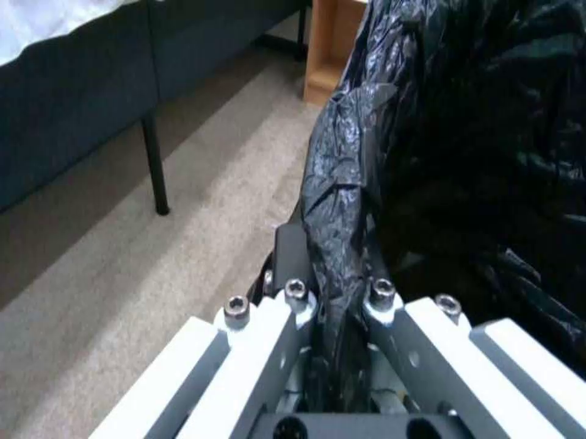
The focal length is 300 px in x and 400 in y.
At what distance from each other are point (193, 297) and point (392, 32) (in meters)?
0.486

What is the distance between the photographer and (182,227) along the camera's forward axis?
63.7cm

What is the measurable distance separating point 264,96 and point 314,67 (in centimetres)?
20.2

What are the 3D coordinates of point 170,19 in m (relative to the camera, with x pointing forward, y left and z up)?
(0.501, 0.206, 0.252)

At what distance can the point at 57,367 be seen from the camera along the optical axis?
43.3 cm

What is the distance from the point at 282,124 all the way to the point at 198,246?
0.480 meters

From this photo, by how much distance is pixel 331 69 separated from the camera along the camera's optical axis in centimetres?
115.9

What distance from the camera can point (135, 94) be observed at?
475 millimetres

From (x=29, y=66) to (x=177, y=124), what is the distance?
58.6 cm

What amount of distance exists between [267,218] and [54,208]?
45.0cm

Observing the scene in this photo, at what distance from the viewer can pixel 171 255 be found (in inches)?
23.11

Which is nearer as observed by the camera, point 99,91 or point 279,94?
point 99,91

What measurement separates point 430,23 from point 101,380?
51.1 centimetres

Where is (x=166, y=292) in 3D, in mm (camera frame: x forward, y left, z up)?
(534, 226, -100)

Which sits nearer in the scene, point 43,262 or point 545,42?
point 545,42

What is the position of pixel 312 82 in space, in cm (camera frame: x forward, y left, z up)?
(107.3, -7.4, 36.6)

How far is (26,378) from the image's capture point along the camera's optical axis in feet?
1.381

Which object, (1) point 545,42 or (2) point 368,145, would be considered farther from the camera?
(1) point 545,42

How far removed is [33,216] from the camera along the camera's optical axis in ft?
1.992

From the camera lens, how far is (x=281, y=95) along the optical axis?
1.114m

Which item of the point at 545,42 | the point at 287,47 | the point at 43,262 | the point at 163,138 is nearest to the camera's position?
the point at 545,42

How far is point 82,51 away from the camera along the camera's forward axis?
1.215ft

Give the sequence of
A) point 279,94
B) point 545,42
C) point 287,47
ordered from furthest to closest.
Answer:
point 287,47, point 279,94, point 545,42
